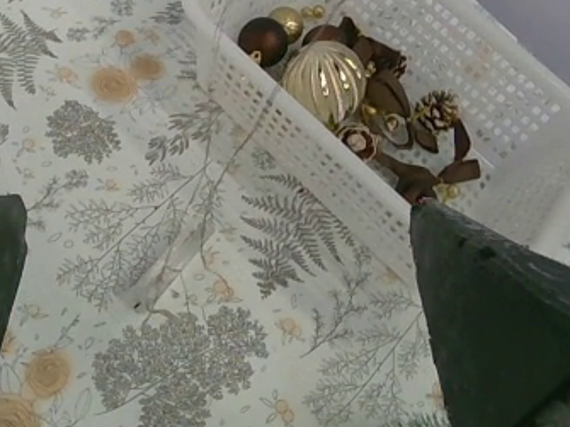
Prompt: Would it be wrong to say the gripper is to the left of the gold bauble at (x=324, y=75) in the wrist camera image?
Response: no

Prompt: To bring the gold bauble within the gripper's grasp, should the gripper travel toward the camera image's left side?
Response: no

